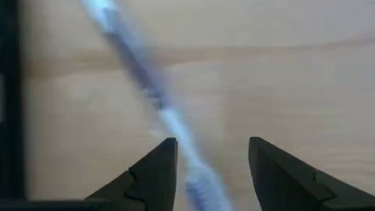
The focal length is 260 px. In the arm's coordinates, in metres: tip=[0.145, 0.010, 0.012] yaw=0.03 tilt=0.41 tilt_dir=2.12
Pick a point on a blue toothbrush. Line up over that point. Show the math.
Blue toothbrush: pixel (148, 77)
Going straight down, the gripper lands at: (218, 137)
Offset right in the picture ~ -0.039 m
Offset up in the picture ~ 0.033 m
Picture right, in the arm's axes = (cos(yaw), sin(yaw)) = (cos(0.03), sin(0.03)) = (1.000, 0.030)
Picture up, in the arm's axes = (-sin(yaw), cos(yaw)) = (-0.030, 1.000)
Move = offset right * picture right + offset up * picture up = -0.039 * (1.000, 0.030) + 0.033 * (-0.030, 1.000) = (-0.040, 0.032) m
Target = tip + move = (0.145, 0.010) + (-0.040, 0.032) = (0.105, 0.042) m
Length of the move = sqrt((-0.040)**2 + 0.032**2) = 0.051 m
Lined up before moving (within 0.02 m)? 0.051 >= 0.02, so no
